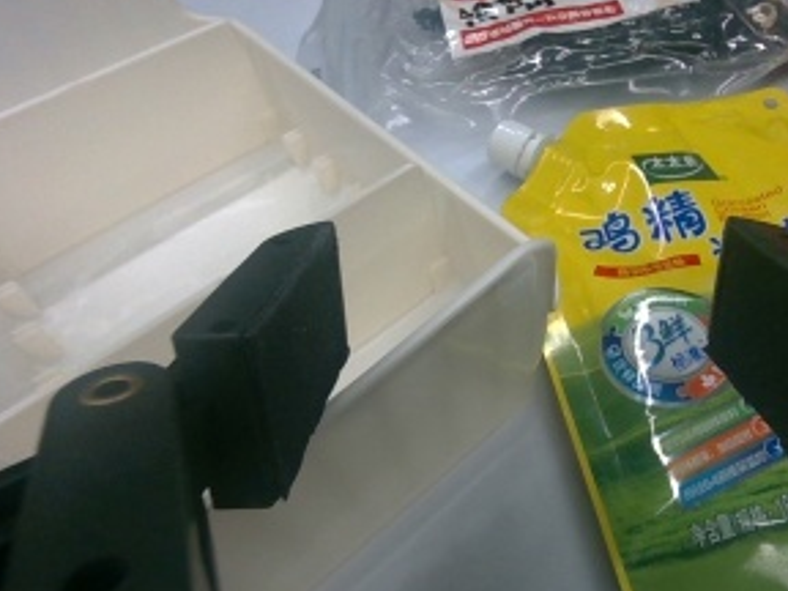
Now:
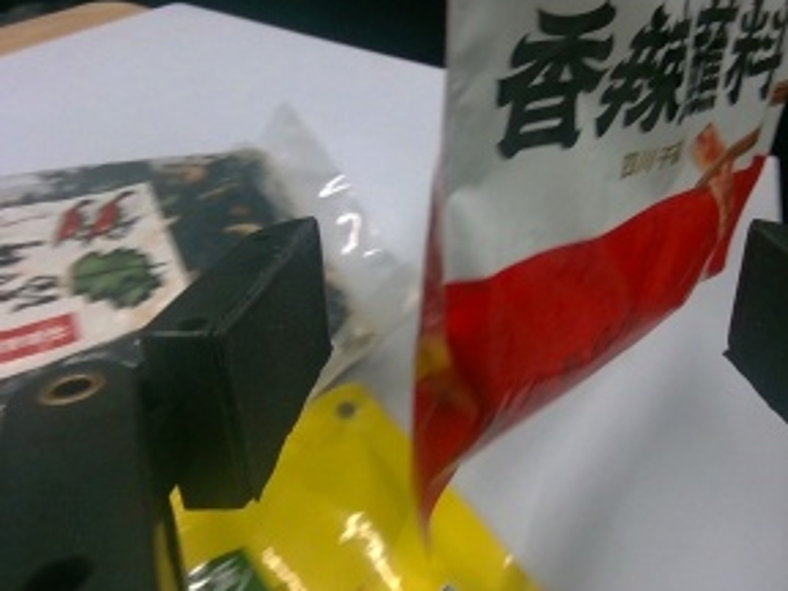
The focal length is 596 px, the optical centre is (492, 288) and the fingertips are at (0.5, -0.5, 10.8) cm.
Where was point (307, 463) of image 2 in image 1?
[743, 125]
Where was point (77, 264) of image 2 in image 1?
out of view
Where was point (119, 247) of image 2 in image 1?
out of view
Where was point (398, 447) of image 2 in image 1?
out of view
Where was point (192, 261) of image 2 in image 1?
out of view
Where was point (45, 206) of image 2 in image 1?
out of view
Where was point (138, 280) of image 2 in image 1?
out of view
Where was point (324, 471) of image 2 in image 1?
[754, 133]
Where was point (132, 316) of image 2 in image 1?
[652, 3]
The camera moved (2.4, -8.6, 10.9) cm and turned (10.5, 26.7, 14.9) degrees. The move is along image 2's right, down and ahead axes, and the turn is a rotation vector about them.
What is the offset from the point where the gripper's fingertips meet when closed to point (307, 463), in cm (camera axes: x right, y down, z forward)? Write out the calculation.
Same point in image 1: (743, 125)
Lens distortion: small
With the camera's turn undone = (743, 125) rotated by (-10.5, -26.7, -14.9) degrees = (419, 227)
Parallax in y = 227 - 463 = -236 px
Pixels from centre = 227 - 288 = -61 px
Depth = (focal length * move down - pixels from centre * move ahead) / parallax = (596 * (-8.6) - (-61) * 10.9) / (-236) = (-5125.6 - (-664.9)) / (-236) = -4460.7 / (-236) = 18.9 cm
Right of the camera = (x - centre x) * depth / focal length = (307 - 492) * 18.9 / 596 = -5.9 cm
Down from the camera = (y - centre y) * depth / focal length = (463 - 288) * 18.9 / 596 = 5.5 cm
Offset = (right, down, depth) - fingertips = (-5.9, 5.5, 18.9) - (0.5, -0.5, 10.8) = (-6.4, 6.0, 8.1) cm
Between the fingers? no
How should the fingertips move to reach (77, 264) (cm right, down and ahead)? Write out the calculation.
Same point in image 1: out of view, so can't triangulate
Depth ~ 20.8 cm
Right of the camera = (x - centre x) * depth / focal length = (77 - 492) * 20.8 / 596 = -14.5 cm
Down from the camera = (y - centre y) * depth / focal length = (264 - 288) * 20.8 / 596 = -0.8 cm
Offset = (right, down, depth) - fingertips = (-14.5, -0.8, 20.8) - (0.5, -0.5, 10.8) = (-15.0, -0.3, 10.0) cm
Between the fingers? no
